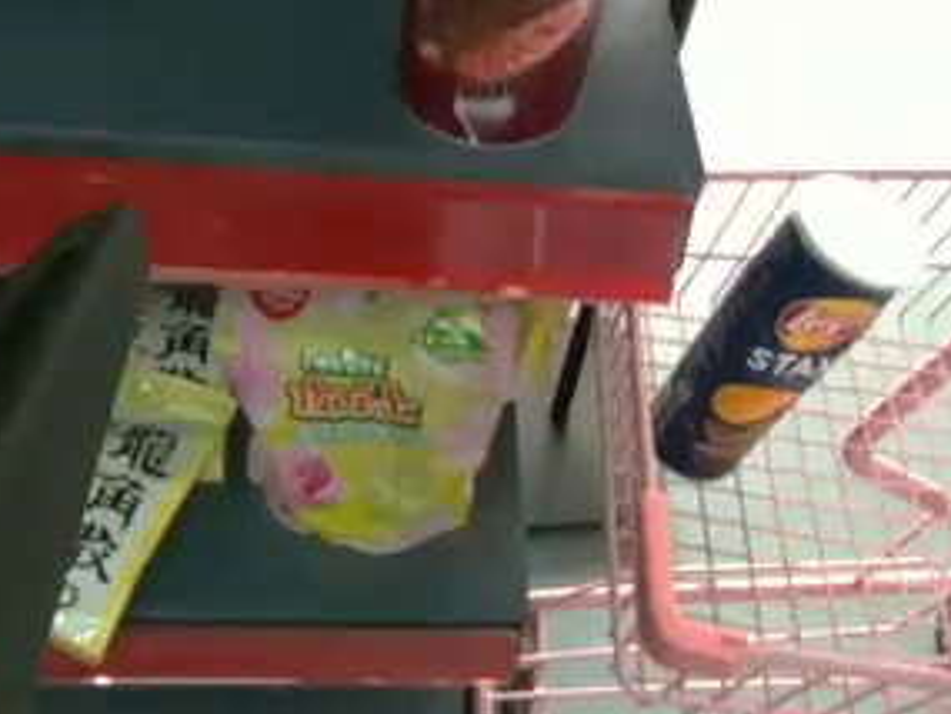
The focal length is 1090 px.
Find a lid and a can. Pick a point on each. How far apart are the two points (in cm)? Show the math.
Lid: pixel (862, 231), depth ≈ 52.5 cm
Can: pixel (819, 281), depth ≈ 52.0 cm
Offset in the image plane ≈ 3.3 cm
Depth offset = 52.5 - 52.0 = 0.5 cm
Distance = √(offset in the image plane² + depth offset²) = √(3.3² + 0.5²) = 3.3 cm
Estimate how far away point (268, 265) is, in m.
0.363
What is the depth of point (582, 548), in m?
1.265
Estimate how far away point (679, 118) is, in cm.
37.6
